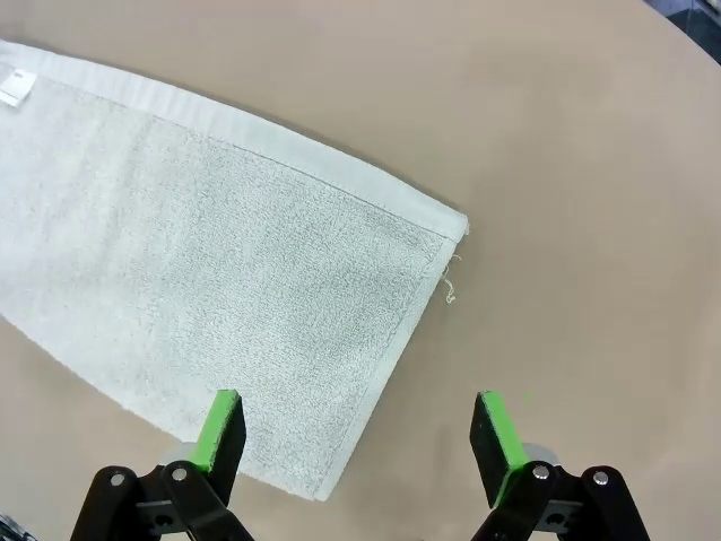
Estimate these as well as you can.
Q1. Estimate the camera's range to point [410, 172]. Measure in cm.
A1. 18.6

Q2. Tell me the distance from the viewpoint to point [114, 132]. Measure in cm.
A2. 18.8

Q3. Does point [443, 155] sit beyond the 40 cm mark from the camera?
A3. no

